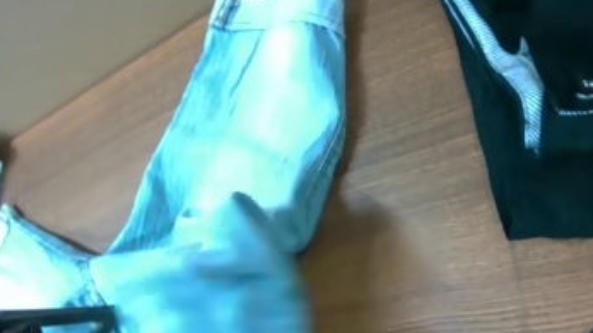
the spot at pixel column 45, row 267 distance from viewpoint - 63.6cm.
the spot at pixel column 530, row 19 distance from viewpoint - 32.7cm.
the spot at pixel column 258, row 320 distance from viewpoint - 33.9cm.
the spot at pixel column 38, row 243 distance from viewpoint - 65.5cm.
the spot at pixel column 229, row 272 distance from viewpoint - 33.7cm.
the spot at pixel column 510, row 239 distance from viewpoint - 30.2cm.
